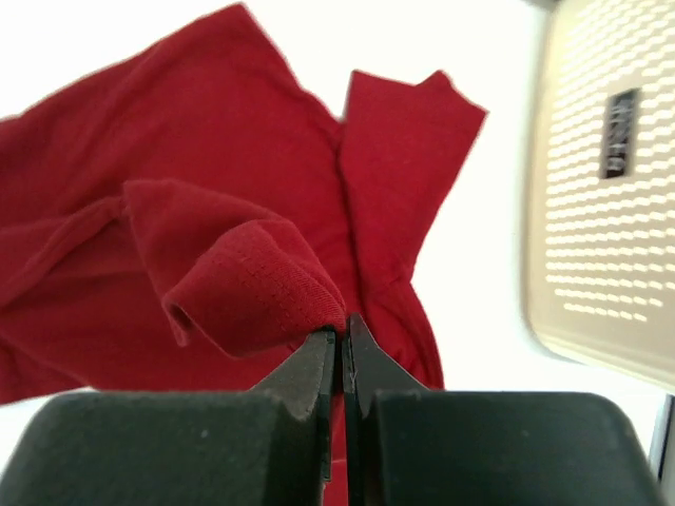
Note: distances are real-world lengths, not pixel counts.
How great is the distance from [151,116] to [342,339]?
25.7 centimetres

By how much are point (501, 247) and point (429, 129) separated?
12.3cm

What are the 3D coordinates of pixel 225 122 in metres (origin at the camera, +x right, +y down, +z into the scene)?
(-0.091, -0.103, 0.319)

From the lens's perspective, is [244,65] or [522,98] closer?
[244,65]

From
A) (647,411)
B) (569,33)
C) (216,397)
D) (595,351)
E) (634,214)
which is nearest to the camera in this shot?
(216,397)

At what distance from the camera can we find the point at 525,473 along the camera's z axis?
0.030m

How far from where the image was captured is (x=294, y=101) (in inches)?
13.06

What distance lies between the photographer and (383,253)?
0.343m

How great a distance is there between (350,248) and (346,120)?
0.345 ft

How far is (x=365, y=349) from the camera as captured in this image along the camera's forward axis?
0.344 ft

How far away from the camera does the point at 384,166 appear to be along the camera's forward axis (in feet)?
1.131

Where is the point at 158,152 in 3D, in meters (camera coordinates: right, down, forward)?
(-0.136, -0.076, 0.305)

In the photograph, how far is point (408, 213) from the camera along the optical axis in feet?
1.140

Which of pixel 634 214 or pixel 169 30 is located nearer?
pixel 634 214

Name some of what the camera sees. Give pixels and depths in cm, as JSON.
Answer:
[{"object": "red t-shirt", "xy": [249, 279], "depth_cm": 13.6}]

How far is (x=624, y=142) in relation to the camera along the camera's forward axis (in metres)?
0.277

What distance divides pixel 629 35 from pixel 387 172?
193 millimetres

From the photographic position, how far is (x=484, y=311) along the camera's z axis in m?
0.369
